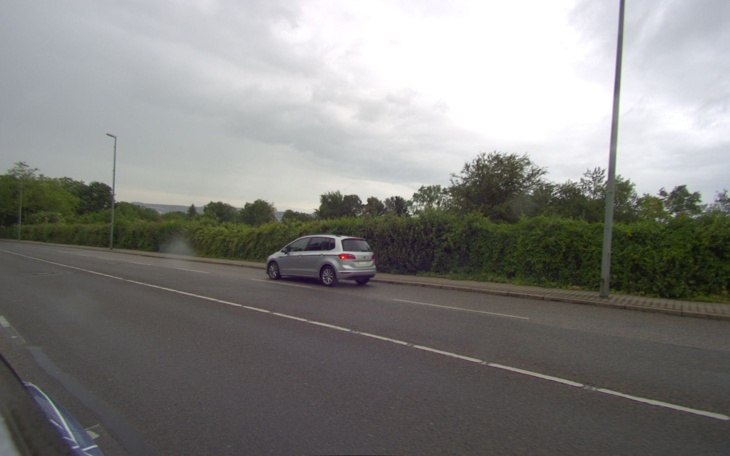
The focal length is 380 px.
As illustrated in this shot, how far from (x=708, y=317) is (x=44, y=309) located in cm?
1354

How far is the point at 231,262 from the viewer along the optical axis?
22.8 meters

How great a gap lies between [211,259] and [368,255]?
665 inches

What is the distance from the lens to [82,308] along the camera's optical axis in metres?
7.57

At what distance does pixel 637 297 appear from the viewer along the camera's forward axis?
9.77 metres

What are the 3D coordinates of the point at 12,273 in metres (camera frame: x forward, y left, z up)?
(14.91, 13.65, -1.79)

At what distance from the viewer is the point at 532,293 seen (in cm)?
1065

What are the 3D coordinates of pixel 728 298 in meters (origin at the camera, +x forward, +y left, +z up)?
(9.12, -8.87, -1.67)

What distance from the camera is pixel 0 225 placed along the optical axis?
76564 mm

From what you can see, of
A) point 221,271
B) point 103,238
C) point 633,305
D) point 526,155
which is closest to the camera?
point 633,305

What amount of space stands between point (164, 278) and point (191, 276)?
113 centimetres

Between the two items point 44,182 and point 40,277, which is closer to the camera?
point 40,277

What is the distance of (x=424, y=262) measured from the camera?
585 inches

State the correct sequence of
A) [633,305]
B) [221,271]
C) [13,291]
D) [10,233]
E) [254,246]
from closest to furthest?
[633,305], [13,291], [221,271], [254,246], [10,233]

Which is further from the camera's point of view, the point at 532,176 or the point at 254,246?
the point at 254,246

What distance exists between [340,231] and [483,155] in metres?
8.15

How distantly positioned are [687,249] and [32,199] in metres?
91.7

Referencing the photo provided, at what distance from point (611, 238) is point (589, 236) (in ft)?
5.71

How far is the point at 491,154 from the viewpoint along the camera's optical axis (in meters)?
17.3

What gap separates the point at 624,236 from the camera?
1080cm

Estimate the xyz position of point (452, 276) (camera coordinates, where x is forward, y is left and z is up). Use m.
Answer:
(13.54, -3.31, -1.72)

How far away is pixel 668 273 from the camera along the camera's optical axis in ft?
32.8

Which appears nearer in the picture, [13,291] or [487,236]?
[13,291]
